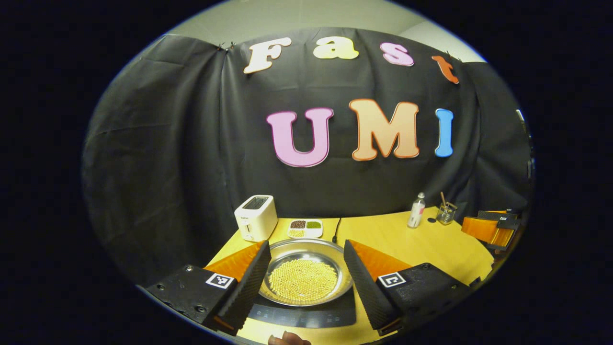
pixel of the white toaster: column 256, row 218
